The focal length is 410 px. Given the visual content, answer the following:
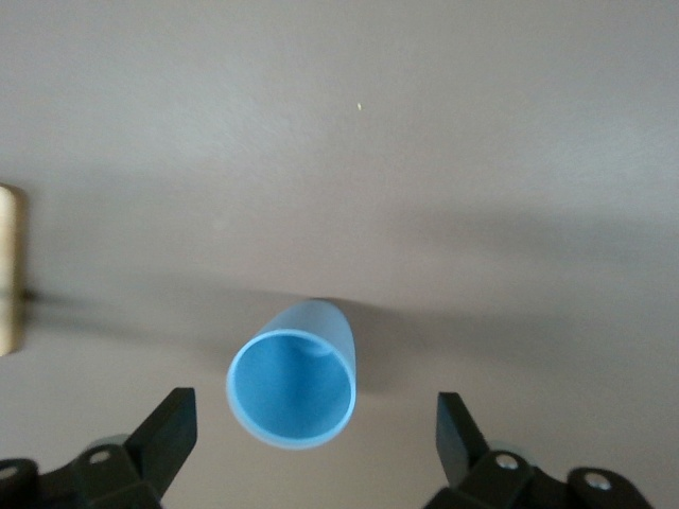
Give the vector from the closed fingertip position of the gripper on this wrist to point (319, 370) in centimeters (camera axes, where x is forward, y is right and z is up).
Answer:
(17.5, -0.9, -3.0)

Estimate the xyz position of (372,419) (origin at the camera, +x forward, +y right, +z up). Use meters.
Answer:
(0.367, 0.027, -0.144)

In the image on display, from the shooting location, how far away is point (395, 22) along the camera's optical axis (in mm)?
301

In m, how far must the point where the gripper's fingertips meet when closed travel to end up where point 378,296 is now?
0.186

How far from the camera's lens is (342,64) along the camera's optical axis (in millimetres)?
310

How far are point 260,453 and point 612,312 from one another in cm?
33.1

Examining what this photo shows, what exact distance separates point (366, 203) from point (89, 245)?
0.800ft

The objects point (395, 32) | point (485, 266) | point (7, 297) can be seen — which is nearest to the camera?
point (395, 32)

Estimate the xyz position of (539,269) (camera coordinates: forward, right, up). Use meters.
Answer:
(0.328, 0.158, -0.009)

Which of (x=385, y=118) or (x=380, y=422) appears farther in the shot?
(x=380, y=422)

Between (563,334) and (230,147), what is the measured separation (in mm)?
312

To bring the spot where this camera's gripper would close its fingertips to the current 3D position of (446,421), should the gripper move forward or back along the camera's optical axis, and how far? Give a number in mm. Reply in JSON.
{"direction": "back", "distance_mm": 29}

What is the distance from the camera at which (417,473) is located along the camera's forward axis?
0.374 meters

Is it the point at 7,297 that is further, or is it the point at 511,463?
the point at 7,297

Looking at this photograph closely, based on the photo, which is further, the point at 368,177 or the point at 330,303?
the point at 330,303

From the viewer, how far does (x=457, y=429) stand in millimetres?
122

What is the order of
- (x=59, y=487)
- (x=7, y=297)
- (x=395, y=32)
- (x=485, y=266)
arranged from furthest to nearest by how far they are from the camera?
(x=7, y=297) > (x=485, y=266) > (x=395, y=32) > (x=59, y=487)

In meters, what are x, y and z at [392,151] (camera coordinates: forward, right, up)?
(0.320, 0.038, 0.084)

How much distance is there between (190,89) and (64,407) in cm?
32.2

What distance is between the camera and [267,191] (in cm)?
33.4

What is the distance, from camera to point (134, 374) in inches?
14.90

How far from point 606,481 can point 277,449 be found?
33.7cm

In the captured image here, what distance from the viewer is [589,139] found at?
306 mm

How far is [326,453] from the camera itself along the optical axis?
378 millimetres

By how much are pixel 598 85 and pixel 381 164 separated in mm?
168

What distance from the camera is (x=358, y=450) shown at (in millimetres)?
374

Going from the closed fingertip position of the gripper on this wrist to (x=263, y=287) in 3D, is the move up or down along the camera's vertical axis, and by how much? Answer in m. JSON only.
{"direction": "up", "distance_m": 0.038}
